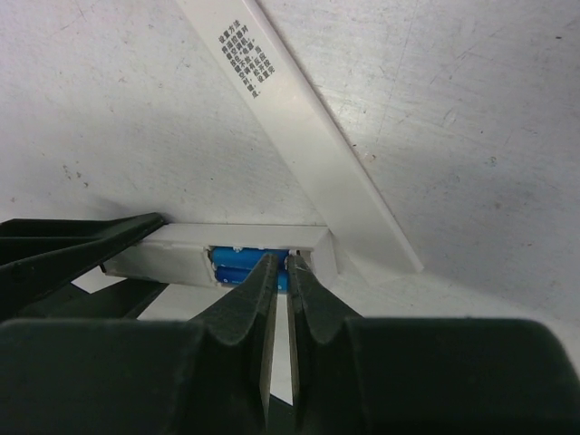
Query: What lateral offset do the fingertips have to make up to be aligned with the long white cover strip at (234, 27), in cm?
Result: 1.8cm left, approximately.
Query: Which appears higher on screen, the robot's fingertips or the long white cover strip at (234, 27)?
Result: In the picture, the long white cover strip at (234, 27) appears higher than the robot's fingertips.
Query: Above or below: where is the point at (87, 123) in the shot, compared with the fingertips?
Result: In the shot, the point at (87, 123) is above the fingertips.
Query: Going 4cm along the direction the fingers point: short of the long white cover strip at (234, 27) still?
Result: Yes.
